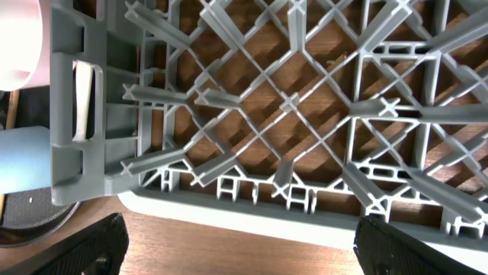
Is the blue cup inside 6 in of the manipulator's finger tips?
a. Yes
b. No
b. No
